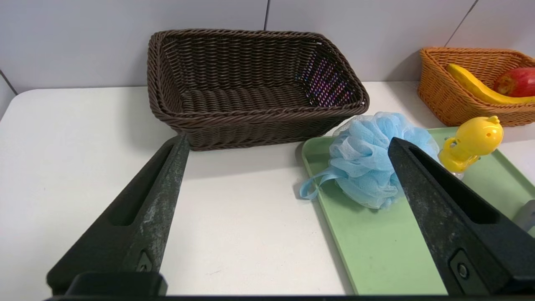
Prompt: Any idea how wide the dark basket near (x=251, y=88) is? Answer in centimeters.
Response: 18.8

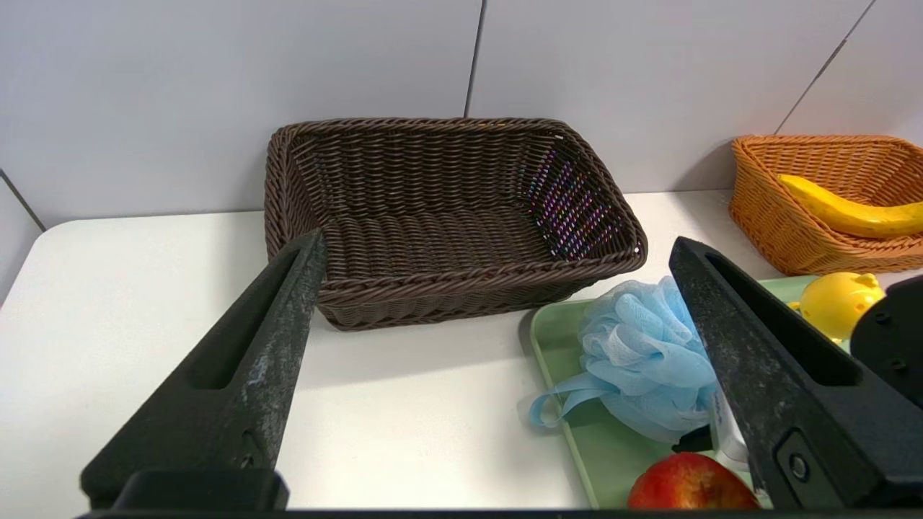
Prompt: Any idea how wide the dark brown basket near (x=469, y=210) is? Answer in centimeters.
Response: 18.8

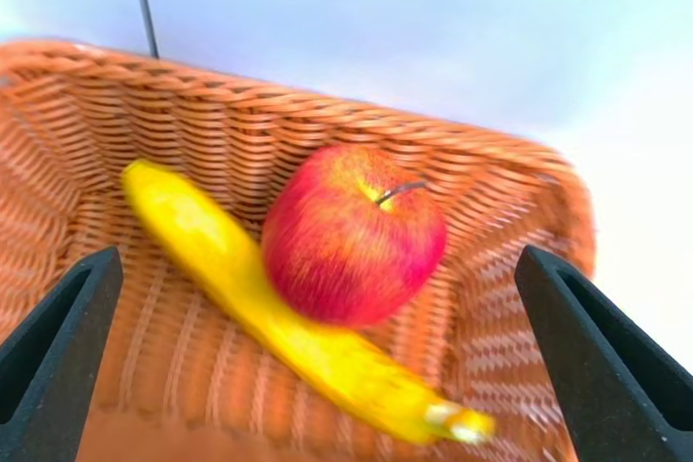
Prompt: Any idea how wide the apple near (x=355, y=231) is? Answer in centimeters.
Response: 7.5

